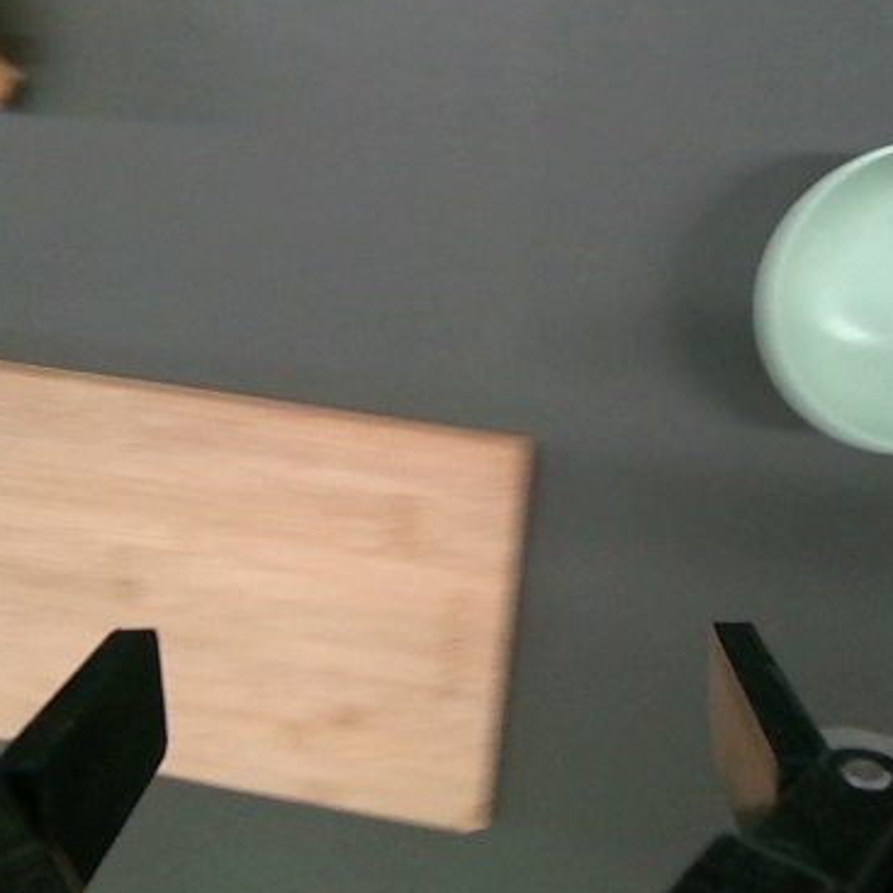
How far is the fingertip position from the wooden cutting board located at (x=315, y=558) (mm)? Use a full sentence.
Measured at the fingertips, my distance to the wooden cutting board located at (x=315, y=558) is 358 millimeters.

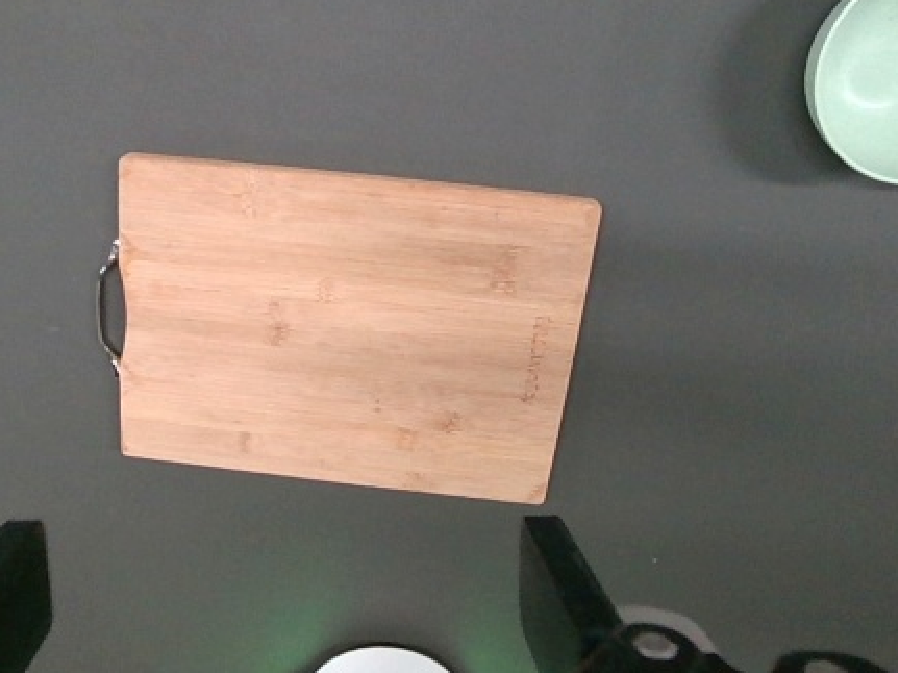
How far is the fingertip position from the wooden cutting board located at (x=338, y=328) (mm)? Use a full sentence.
Measured at the fingertips, my distance to the wooden cutting board located at (x=338, y=328) is 420 millimeters.

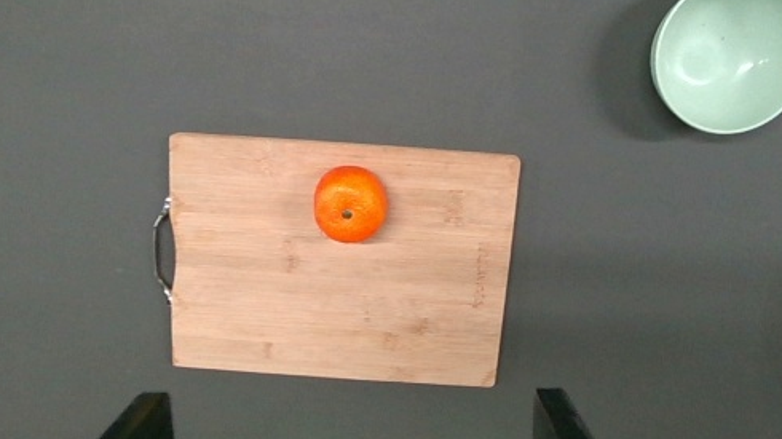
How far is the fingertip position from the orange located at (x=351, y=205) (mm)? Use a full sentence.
Measured at the fingertips, my distance to the orange located at (x=351, y=205) is 374 millimeters.

